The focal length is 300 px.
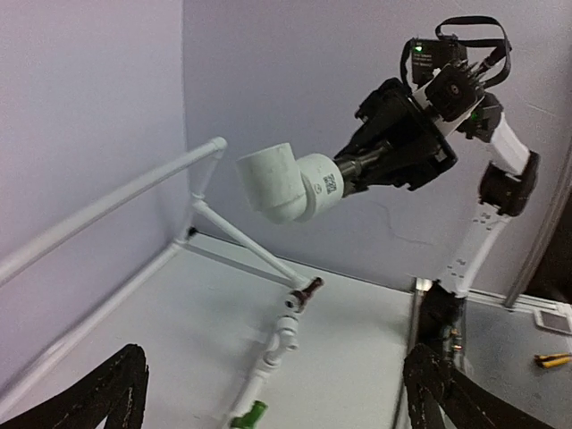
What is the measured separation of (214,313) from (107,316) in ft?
0.897

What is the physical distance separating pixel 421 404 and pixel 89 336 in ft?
2.421

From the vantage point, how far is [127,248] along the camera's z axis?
77.7cm

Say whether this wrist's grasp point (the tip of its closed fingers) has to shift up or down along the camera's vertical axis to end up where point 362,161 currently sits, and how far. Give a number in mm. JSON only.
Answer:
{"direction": "up", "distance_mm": 89}

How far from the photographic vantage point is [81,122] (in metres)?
0.566

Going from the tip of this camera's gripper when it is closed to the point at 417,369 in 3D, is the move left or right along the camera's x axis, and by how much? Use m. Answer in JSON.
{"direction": "right", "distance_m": 0.046}

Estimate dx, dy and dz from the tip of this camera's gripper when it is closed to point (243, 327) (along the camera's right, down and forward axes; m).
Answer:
(-0.080, 0.220, 0.568)

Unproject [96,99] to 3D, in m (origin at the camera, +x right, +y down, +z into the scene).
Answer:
(-0.417, -0.252, 0.586)

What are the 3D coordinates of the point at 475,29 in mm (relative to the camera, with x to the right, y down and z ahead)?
(420, -381, 474)

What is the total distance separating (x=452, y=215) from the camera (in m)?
0.676

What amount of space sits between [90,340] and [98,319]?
0.202ft

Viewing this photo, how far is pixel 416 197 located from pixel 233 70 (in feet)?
1.905

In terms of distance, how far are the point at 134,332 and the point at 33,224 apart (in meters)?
0.334

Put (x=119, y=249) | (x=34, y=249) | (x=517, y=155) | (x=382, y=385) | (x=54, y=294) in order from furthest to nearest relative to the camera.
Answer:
(x=119, y=249) → (x=54, y=294) → (x=382, y=385) → (x=517, y=155) → (x=34, y=249)

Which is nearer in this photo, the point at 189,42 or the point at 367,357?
the point at 367,357

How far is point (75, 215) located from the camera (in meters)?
0.359

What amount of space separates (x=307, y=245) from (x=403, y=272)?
0.289 metres

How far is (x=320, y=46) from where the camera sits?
2.095ft

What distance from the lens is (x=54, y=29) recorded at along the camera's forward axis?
0.427 metres

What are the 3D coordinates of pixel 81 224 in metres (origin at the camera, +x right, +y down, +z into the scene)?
(-0.273, 0.022, 0.364)

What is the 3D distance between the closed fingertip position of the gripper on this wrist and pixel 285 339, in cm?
43.1

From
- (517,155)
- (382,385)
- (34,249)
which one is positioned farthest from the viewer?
(382,385)

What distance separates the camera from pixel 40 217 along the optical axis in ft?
1.695

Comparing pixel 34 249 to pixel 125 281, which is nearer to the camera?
pixel 34 249

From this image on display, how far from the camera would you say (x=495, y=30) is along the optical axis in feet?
1.492

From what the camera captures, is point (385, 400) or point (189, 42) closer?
point (385, 400)

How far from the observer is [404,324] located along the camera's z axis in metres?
0.670
